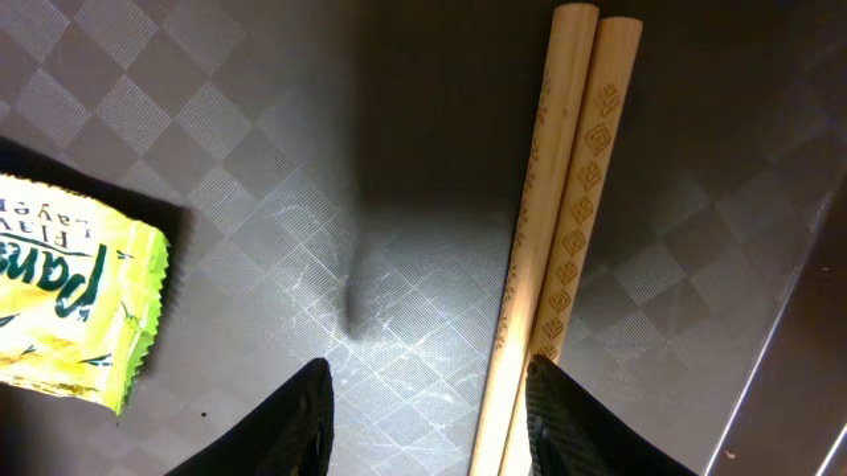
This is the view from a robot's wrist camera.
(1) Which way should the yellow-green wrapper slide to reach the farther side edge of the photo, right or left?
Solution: right
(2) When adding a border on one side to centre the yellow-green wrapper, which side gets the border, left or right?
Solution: left
